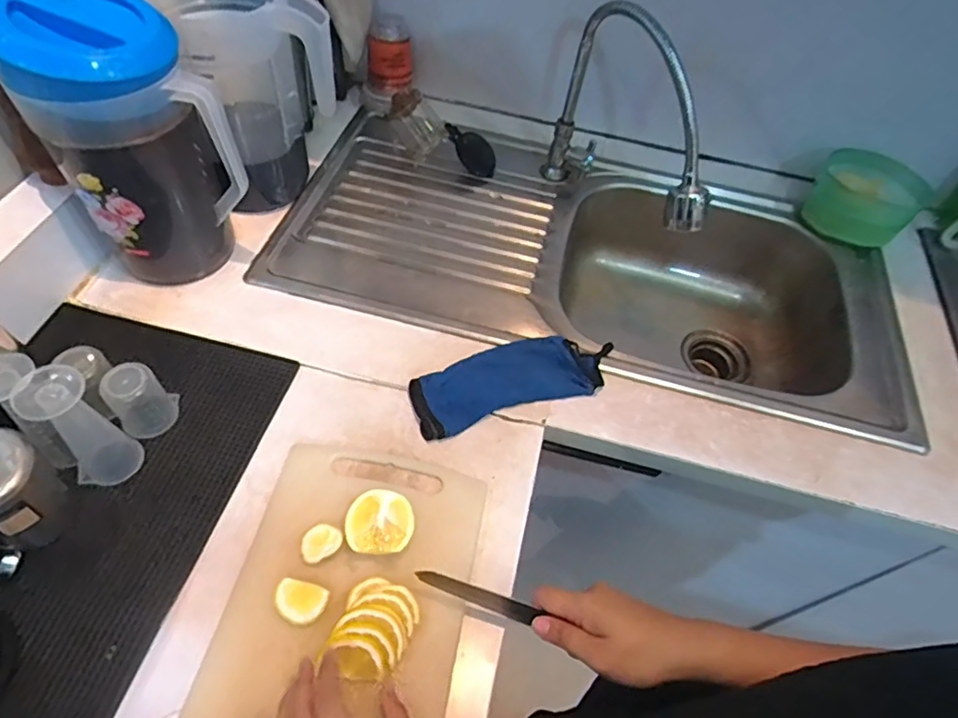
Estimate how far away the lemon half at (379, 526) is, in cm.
55.0
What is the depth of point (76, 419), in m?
0.503
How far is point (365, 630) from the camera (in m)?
0.480
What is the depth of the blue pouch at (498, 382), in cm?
66.6
